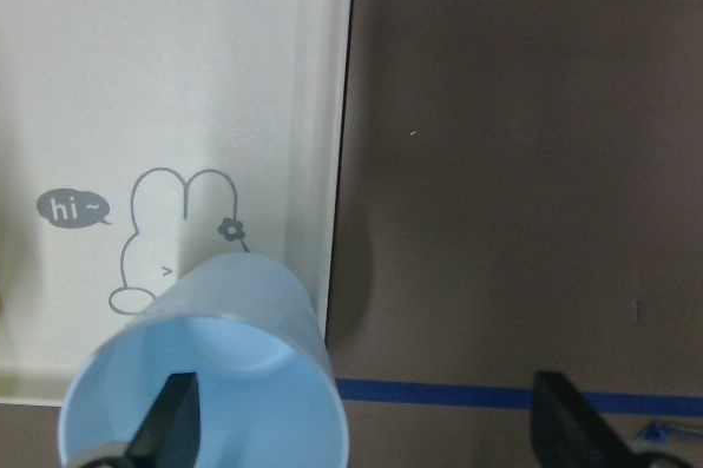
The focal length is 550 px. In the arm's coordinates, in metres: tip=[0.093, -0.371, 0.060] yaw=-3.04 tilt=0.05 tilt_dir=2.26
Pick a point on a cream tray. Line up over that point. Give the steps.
Cream tray: pixel (126, 55)
Going straight down, the gripper lands at: (354, 297)
Offset right in the picture ≈ -0.084 m
Offset up in the picture ≈ 0.101 m
Picture right, in the arm's axes = (cos(yaw), sin(yaw)) = (cos(-3.04), sin(-3.04)) = (-0.995, -0.101)
Picture up, in the arm's axes = (-sin(yaw), cos(yaw)) = (0.101, -0.995)
Move = offset right × picture right + offset up × picture up = -0.084 × (-0.995, -0.101) + 0.101 × (0.101, -0.995) = (0.094, -0.092) m
Target = tip + move = (0.093, -0.371) + (0.094, -0.092) = (0.187, -0.463) m
Distance to move = √(0.094² + (-0.092)²) = 0.132 m
Lined up already (within 0.02 m)? 0.132 ≥ 0.02, so no
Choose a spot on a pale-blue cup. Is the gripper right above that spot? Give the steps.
Pale-blue cup: pixel (236, 296)
Going straight down, the gripper lands at: (354, 297)
Offset right in the picture ≈ -0.037 m
Offset up in the picture ≈ 0.027 m
Picture right, in the arm's axes = (cos(yaw), sin(yaw)) = (cos(-3.04), sin(-3.04)) = (-0.995, -0.101)
Picture up, in the arm's axes = (-sin(yaw), cos(yaw)) = (0.101, -0.995)
Move = offset right × picture right + offset up × picture up = -0.037 × (-0.995, -0.101) + 0.027 × (0.101, -0.995) = (0.040, -0.023) m
Target = tip + move = (0.093, -0.371) + (0.040, -0.023) = (0.133, -0.394) m
Distance to move = √(0.040² + (-0.023)²) = 0.046 m
Lined up (within 0.02 m)? 0.046 ≥ 0.02, so no
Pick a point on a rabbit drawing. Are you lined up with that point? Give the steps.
Rabbit drawing: pixel (172, 237)
Going straight down, the gripper lands at: (354, 297)
Offset right in the picture ≈ -0.072 m
Offset up in the picture ≈ 0.029 m
Picture right, in the arm's axes = (cos(yaw), sin(yaw)) = (cos(-3.04), sin(-3.04)) = (-0.995, -0.101)
Picture up, in the arm's axes = (-sin(yaw), cos(yaw)) = (0.101, -0.995)
Move = offset right × picture right + offset up × picture up = -0.072 × (-0.995, -0.101) + 0.029 × (0.101, -0.995) = (0.075, -0.022) m
Target = tip + move = (0.093, -0.371) + (0.075, -0.022) = (0.168, -0.393) m
Distance to move = √(0.075² + (-0.022)²) = 0.078 m
Lined up (within 0.02 m)? 0.078 ≥ 0.02, so no
